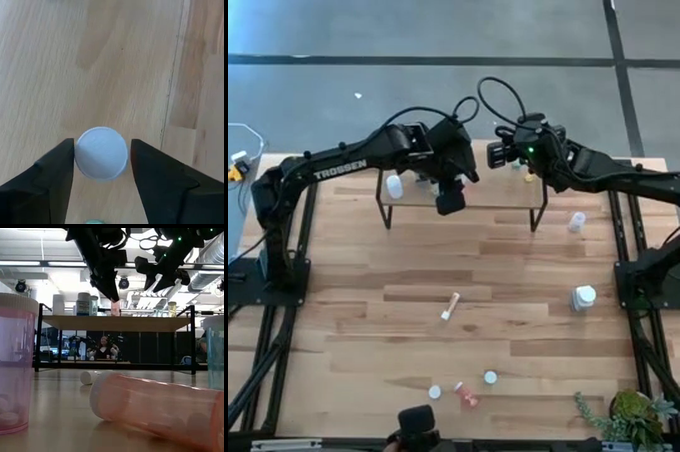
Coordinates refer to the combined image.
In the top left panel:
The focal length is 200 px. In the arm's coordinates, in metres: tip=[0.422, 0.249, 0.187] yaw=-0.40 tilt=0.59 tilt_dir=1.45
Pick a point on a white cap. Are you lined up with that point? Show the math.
White cap: pixel (101, 152)
Spot straight below the gripper: (106, 148)
Offset right in the picture ≈ -0.001 m
Offset up in the picture ≈ -0.003 m
Picture right, in the arm's axes = (cos(yaw), sin(yaw)) = (cos(-0.40), sin(-0.40)) = (0.921, -0.389)
Picture up, in the arm's axes = (-sin(yaw), cos(yaw)) = (0.389, 0.921)
Move = offset right × picture right + offset up × picture up = -0.001 × (0.921, -0.389) + (-0.003) × (0.389, 0.921) = (-0.002, -0.002) m
Goal = tip + move = (0.422, 0.249) + (-0.002, -0.002) = (0.420, 0.247) m
Length of the move = √((-0.002)² + (-0.002)²) = 0.003 m
Lined up (within 0.02 m)? 0.003 < 0.02, so yes
